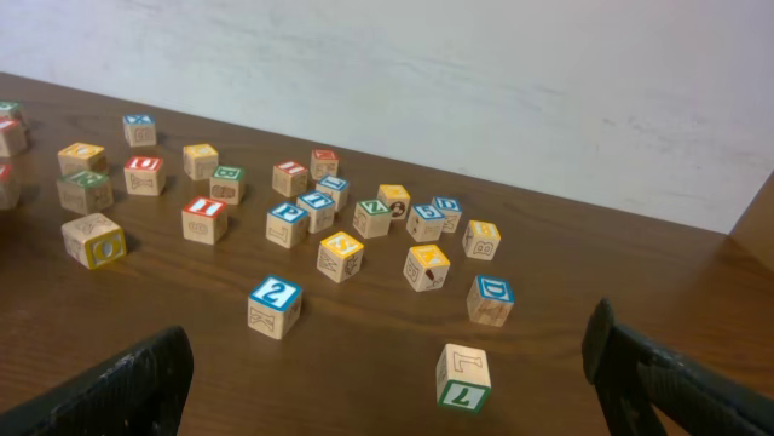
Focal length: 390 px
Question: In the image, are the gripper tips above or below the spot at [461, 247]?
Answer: below

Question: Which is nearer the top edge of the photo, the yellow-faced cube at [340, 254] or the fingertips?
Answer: the yellow-faced cube at [340, 254]

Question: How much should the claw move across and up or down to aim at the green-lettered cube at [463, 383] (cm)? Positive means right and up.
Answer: [5.3, -13.9]

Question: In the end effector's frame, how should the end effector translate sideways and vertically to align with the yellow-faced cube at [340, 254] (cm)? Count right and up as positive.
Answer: [-3.9, -10.2]

